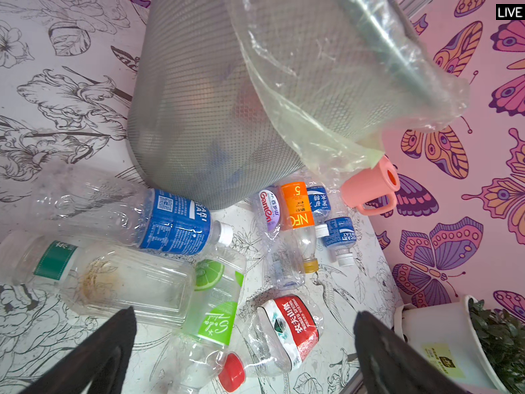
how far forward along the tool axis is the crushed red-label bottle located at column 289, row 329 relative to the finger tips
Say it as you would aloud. Fourteen centimetres.
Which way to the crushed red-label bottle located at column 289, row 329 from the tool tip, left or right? Right.
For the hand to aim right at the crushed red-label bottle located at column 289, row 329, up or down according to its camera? Down.
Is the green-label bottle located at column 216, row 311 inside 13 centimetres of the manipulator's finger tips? No.
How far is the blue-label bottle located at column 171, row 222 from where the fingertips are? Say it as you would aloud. Seventeen centimetres.
